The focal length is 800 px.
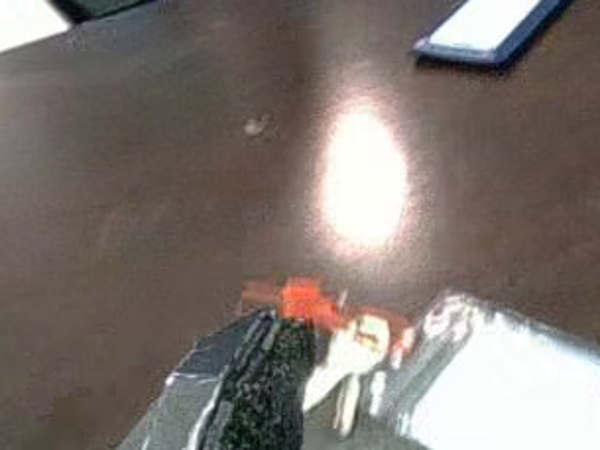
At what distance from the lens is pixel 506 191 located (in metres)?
0.361

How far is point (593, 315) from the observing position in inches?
11.49

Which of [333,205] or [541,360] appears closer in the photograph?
[541,360]

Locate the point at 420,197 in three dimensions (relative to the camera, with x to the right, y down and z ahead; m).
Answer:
(0.058, -0.013, 0.379)

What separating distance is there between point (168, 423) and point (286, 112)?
16.14 inches

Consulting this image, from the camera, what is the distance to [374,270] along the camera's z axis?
13.70 inches

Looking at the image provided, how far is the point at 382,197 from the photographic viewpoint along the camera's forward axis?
1.276 feet

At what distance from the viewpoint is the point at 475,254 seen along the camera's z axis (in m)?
0.336

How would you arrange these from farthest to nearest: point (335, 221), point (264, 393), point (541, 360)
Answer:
point (335, 221) → point (541, 360) → point (264, 393)

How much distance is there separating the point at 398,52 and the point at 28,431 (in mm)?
304

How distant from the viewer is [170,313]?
0.370m

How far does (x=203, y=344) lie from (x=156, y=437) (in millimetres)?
21

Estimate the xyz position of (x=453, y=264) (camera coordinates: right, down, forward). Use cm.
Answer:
(6.6, 1.7, 33.5)

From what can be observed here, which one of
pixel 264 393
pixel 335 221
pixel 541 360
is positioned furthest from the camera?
pixel 335 221

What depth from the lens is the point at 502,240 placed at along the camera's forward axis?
338mm

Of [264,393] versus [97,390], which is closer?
[264,393]

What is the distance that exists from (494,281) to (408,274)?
38 mm

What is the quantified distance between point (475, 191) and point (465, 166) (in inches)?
0.93

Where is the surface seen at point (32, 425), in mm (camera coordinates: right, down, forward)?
(-111, 84, 342)

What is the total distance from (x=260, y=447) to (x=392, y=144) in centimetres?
34.5

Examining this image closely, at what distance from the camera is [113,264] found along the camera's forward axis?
41.7cm

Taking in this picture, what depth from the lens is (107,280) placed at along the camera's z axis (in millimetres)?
408

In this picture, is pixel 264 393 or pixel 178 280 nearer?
pixel 264 393
